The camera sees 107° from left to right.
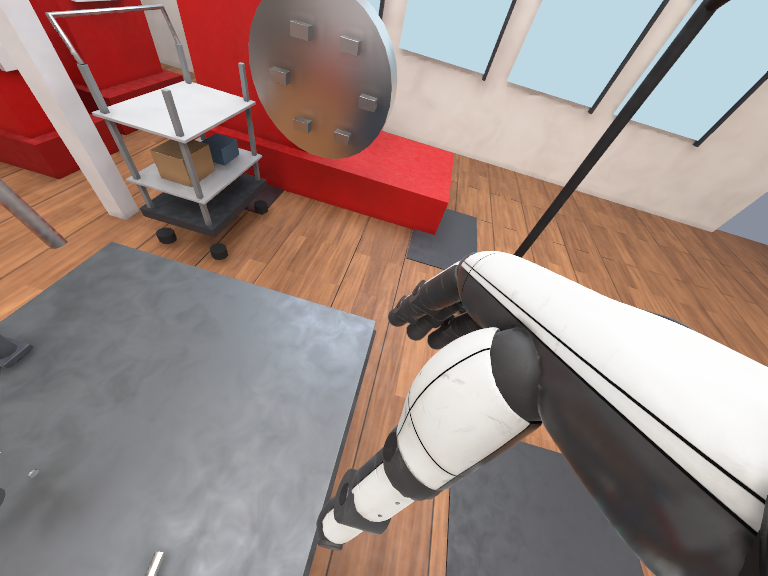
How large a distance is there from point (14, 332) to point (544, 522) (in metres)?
1.939

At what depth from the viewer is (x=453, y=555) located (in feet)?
3.815

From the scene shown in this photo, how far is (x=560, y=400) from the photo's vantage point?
0.078 m

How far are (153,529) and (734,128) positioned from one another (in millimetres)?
5358

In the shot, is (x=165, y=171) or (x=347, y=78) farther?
(x=165, y=171)

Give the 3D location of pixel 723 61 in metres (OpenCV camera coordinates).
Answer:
(3.226, -2.152, 2.700)

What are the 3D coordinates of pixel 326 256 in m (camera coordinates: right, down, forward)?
(-0.429, -0.235, 2.121)

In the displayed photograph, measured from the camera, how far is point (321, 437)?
59.4cm

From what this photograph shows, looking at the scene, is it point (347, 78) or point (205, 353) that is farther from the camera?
point (347, 78)

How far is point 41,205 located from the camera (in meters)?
1.893

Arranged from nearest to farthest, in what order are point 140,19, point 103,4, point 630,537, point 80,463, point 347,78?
point 630,537
point 80,463
point 347,78
point 103,4
point 140,19

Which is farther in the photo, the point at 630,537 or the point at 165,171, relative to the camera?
the point at 165,171

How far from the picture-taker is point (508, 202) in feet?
10.674

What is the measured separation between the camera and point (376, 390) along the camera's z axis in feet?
5.081

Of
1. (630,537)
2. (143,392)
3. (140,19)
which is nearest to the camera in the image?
(630,537)

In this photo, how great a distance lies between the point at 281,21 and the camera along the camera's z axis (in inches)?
49.23

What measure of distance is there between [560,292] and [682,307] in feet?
12.127

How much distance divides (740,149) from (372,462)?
5.303 meters

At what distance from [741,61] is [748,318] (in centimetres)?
243.0

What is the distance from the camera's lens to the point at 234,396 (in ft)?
2.004

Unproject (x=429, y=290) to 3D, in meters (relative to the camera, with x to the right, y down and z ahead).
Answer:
(0.033, 0.002, 0.206)

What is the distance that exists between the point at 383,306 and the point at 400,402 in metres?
0.638

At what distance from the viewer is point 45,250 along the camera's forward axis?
1.687m
